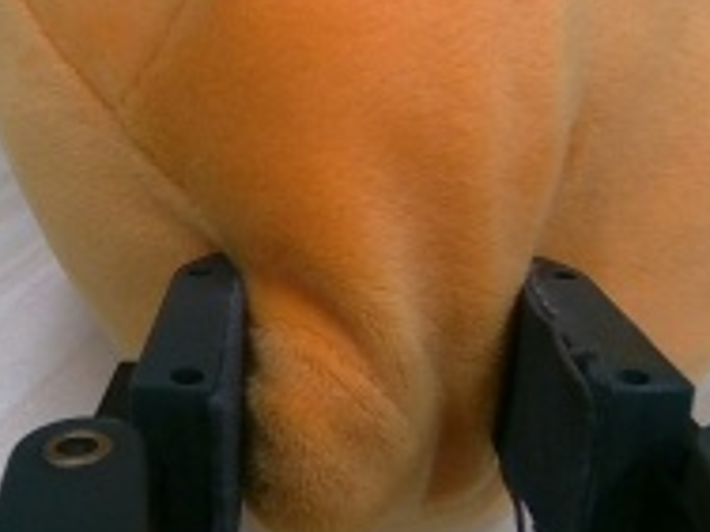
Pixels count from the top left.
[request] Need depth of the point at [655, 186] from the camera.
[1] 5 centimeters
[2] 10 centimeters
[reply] 2
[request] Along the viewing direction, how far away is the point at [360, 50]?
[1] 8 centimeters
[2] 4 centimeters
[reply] 1
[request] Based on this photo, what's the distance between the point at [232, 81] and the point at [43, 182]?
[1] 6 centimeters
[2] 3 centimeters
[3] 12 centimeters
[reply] 2
